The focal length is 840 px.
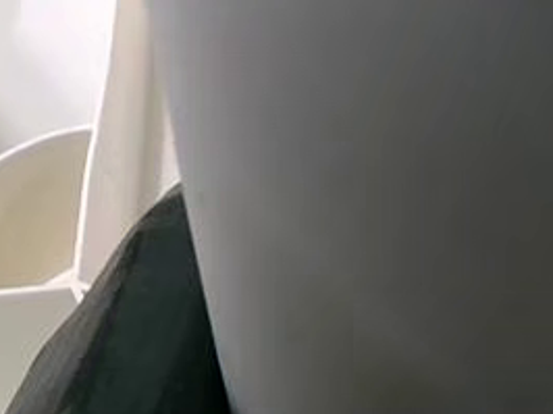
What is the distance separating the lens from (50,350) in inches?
2.64

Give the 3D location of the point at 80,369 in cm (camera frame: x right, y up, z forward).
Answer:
(-1.4, -1.1, 6.2)

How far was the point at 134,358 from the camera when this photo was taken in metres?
0.062

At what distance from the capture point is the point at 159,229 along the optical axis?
7.3cm

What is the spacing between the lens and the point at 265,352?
0.058m

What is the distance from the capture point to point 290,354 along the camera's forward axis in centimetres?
5.6

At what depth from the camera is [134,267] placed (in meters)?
0.069

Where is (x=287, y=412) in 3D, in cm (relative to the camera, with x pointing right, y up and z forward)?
(0.1, -1.4, 5.9)

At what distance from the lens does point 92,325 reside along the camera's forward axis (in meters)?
0.066

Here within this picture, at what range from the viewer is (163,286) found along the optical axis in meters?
0.067

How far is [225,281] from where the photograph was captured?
0.191 ft
